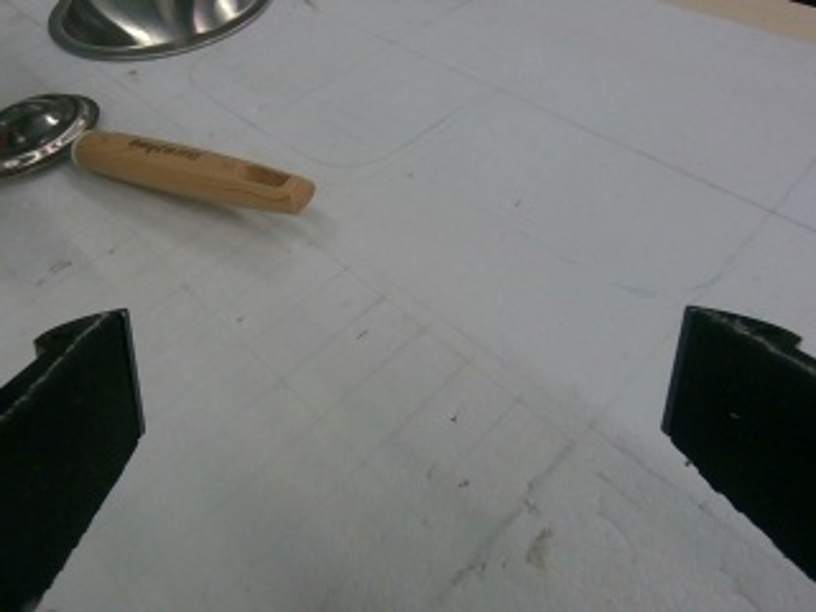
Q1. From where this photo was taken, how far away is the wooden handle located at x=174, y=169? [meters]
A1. 0.219 m.

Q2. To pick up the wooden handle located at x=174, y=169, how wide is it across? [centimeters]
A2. 1.8 cm.

